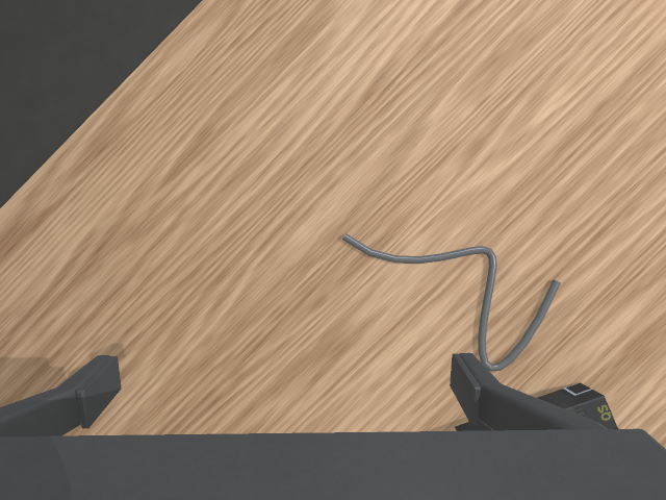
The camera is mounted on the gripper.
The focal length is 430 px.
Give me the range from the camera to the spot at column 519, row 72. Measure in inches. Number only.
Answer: 14.2
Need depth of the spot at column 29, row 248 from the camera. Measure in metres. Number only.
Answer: 0.394
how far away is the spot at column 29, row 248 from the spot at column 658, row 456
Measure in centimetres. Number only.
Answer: 46.6
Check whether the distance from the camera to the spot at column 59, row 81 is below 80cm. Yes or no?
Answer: No.
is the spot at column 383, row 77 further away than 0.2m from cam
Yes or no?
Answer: Yes.
